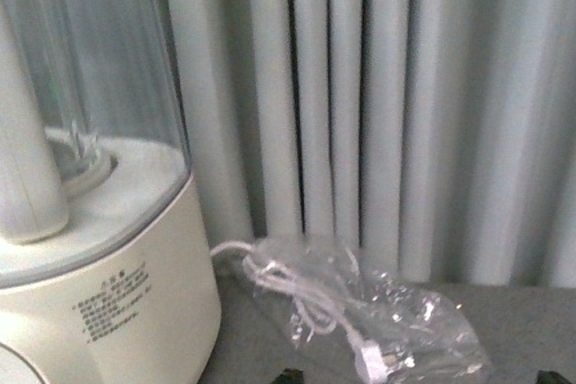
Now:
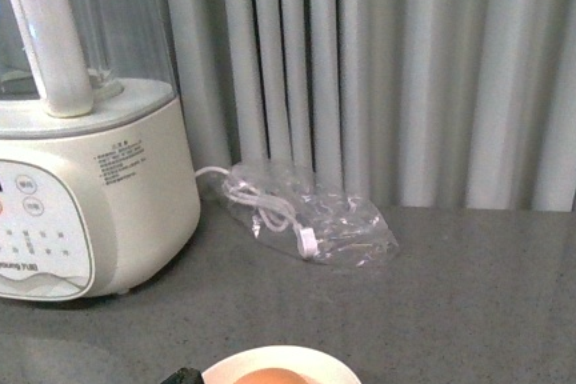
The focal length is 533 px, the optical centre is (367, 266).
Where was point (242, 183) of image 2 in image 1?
[271, 262]
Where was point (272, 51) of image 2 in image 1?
[315, 94]
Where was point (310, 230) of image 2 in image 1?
[374, 349]
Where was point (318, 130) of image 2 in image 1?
[369, 192]
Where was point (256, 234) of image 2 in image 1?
[296, 339]
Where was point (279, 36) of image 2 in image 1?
[325, 75]
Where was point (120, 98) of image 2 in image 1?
[110, 187]
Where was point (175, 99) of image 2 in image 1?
[189, 179]
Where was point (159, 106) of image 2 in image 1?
[169, 199]
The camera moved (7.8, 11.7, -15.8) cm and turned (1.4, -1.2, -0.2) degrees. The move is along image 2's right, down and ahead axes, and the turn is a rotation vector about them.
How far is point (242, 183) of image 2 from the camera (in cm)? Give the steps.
Match in image 1: (271, 262)
Lens distortion: small
Corrected for the turn = (271, 262) rotated by (-1.4, 1.2, 0.2) degrees = (282, 275)
Shift in y = 275 − 183 = 92 px
Pixels from centre = 275 − 266 = 9 px
Depth = (focal length × move down − pixels from centre × move ahead) ÷ shift = (533 × 11.7 − 9 × (-15.8)) ÷ 92 = (6236.1 − (-142.2)) ÷ 92 = 6378.3 ÷ 92 = 69.3 cm
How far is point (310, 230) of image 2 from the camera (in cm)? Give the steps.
Match in image 1: (374, 349)
Lens distortion: small
Corrected for the turn = (374, 349) rotated by (-1.4, 1.2, 0.2) degrees = (385, 362)
Shift in y = 362 − 230 = 132 px
Pixels from centre = 362 − 266 = 96 px
Depth = (focal length × move down − pixels from centre × move ahead) ÷ shift = (533 × 11.7 − 96 × (-15.8)) ÷ 132 = (6236.1 − (-1516.8)) ÷ 132 = 7752.9 ÷ 132 = 58.7 cm
